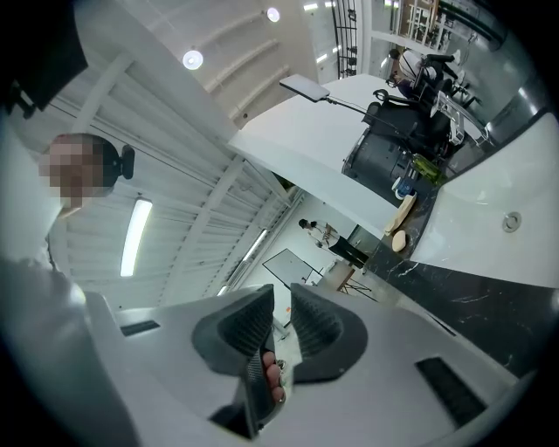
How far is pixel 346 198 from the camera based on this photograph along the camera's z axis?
1.01 meters

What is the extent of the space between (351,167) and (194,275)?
4.05 metres

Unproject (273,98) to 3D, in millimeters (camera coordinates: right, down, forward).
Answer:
(-328, -5725, 4857)

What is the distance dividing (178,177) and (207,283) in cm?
364.9

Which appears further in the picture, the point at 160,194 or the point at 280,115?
the point at 280,115

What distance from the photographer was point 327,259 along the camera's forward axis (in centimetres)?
412.2

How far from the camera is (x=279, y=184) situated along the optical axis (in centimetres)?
327.2

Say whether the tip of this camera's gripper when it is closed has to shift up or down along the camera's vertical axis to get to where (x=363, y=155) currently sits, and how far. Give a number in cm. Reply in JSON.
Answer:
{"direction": "up", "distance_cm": 70.4}

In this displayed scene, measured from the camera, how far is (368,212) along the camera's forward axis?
0.94 m

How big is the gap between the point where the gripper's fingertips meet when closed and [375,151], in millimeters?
1564

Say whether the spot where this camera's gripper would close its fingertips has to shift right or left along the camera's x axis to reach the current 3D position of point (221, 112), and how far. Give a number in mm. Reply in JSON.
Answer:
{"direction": "left", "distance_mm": 682}

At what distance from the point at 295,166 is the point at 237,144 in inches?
34.31

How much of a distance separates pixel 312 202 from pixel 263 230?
2.07 meters

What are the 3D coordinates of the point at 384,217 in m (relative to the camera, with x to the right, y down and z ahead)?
(0.825, -0.017, 0.886)

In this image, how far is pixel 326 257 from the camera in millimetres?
4150

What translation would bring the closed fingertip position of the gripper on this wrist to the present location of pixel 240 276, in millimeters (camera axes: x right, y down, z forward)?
(-1492, 2052, 4467)

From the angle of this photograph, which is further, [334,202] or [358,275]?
[358,275]

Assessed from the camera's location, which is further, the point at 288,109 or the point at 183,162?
the point at 288,109

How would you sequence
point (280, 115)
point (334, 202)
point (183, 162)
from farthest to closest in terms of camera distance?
point (280, 115) > point (183, 162) > point (334, 202)

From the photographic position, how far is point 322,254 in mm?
4202

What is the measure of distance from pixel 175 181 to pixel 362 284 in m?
3.44

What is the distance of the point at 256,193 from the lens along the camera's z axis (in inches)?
124.88

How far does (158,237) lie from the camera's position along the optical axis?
1660mm

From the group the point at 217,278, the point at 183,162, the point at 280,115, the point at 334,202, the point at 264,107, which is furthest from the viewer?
the point at 264,107

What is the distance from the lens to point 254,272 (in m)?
4.57

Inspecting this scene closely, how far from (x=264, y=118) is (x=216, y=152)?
1.59 meters

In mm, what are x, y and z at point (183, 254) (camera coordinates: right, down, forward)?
(-1875, 669, 2167)
